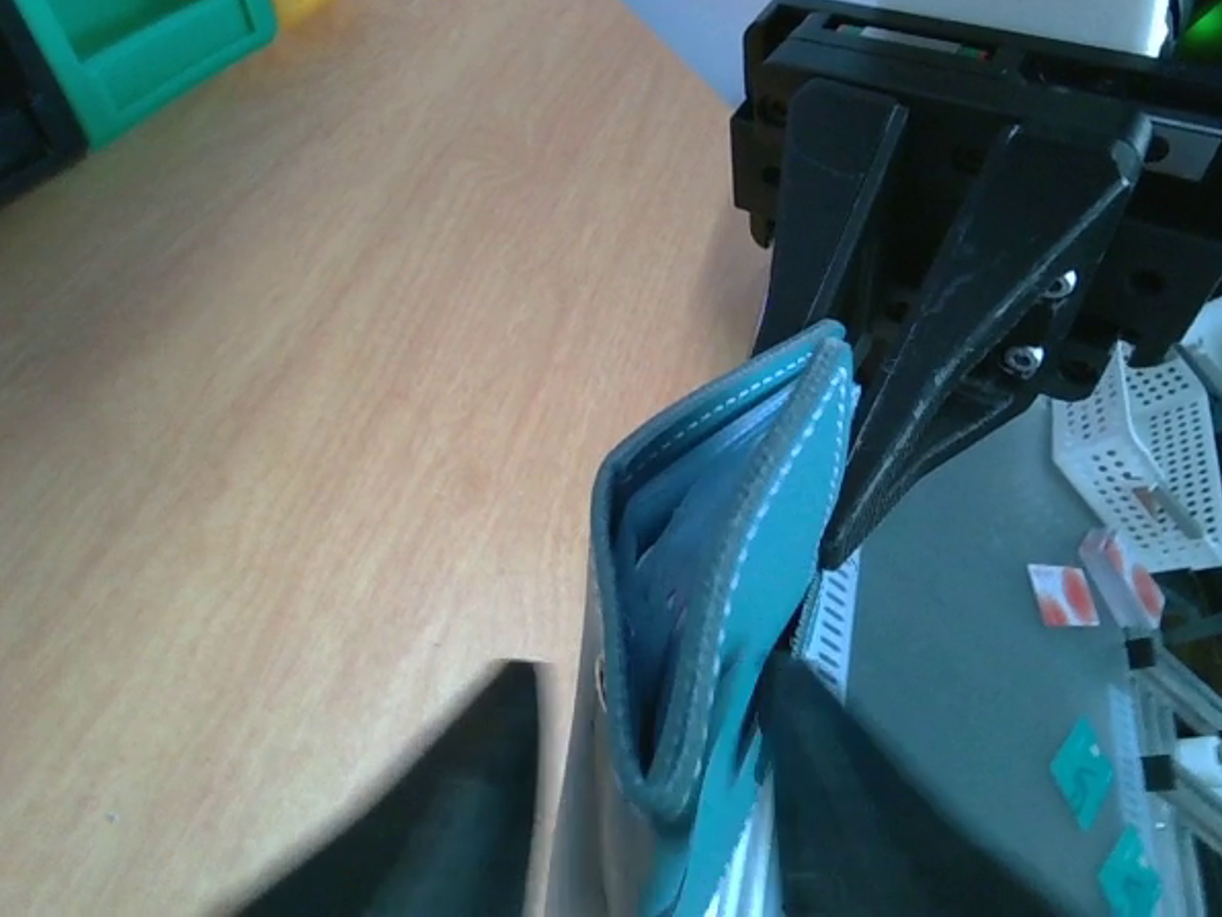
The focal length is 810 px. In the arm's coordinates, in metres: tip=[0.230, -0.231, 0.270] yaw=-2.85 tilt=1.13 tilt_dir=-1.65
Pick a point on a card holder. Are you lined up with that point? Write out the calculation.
Card holder: pixel (712, 501)
Where the gripper would land if lowered vertically: (194, 823)
Offset right in the picture ≈ -0.006 m, after correcting for the viewing angle (in raw pixels, the point is right of the landing spot)
Offset up in the picture ≈ 0.018 m
Picture right, in the arm's axes = (cos(yaw), sin(yaw)) = (cos(-2.85), sin(-2.85)) = (-0.958, -0.287)
Picture up, in the arm's axes = (-sin(yaw), cos(yaw)) = (0.287, -0.958)
Move = offset right × picture right + offset up × picture up = -0.006 × (-0.958, -0.287) + 0.018 × (0.287, -0.958) = (0.011, -0.016) m
New position = tip + move = (0.230, -0.231) + (0.011, -0.016) = (0.241, -0.247) m
Length of the move = √(0.011² + (-0.016)²) = 0.019 m
Lined up (within 0.02 m)? 0.019 < 0.02, so yes
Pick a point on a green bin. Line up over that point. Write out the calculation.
Green bin: pixel (119, 50)
Where the gripper would land if lowered vertically: (194, 823)
Offset right in the picture ≈ -0.115 m
Offset up in the picture ≈ 0.267 m
Picture right, in the arm's axes = (cos(yaw), sin(yaw)) = (cos(-2.85), sin(-2.85)) = (-0.958, -0.287)
Picture up, in the arm's axes = (-sin(yaw), cos(yaw)) = (0.287, -0.958)
Move = offset right × picture right + offset up × picture up = -0.115 × (-0.958, -0.287) + 0.267 × (0.287, -0.958) = (0.187, -0.223) m
New position = tip + move = (0.230, -0.231) + (0.187, -0.223) = (0.417, -0.454) m
Length of the move = √(0.187² + (-0.223)²) = 0.291 m
Already lined up (within 0.02 m)? 0.291 ≥ 0.02, so no
